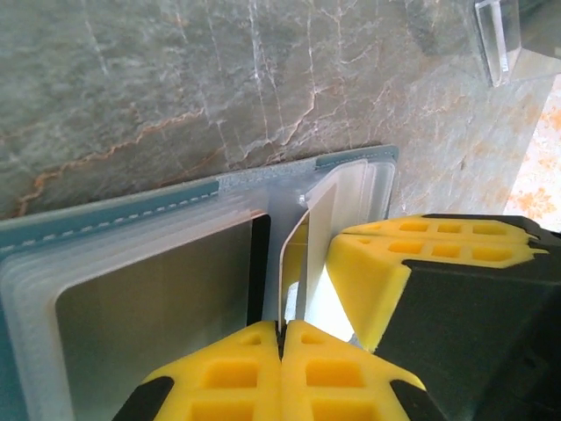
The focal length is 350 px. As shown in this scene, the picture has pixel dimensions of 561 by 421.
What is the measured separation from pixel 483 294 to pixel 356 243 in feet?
0.139

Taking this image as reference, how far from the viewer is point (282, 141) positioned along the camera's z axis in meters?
0.103

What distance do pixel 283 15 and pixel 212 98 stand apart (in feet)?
0.097

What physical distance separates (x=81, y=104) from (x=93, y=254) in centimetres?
2.7

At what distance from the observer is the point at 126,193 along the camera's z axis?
0.236 ft

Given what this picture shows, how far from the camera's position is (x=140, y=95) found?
6.7 cm

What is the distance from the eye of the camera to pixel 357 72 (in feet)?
0.395

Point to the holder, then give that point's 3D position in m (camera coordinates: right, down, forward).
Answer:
(132, 212), at (-0.031, 0.000, 0.072)

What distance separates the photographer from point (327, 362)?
0.233 ft

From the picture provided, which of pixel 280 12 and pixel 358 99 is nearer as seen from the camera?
pixel 280 12

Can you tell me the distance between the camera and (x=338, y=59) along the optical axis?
11.0 cm

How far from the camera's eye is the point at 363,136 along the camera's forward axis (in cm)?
13.8

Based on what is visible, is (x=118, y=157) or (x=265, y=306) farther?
(x=265, y=306)

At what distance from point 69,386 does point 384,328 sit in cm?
8.5

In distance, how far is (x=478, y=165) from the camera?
31.1 cm

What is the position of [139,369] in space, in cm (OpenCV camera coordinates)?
(-3.0, 3.4, 7.2)

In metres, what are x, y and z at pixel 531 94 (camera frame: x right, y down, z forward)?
(0.284, -0.131, 0.392)

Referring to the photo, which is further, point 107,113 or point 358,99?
point 358,99
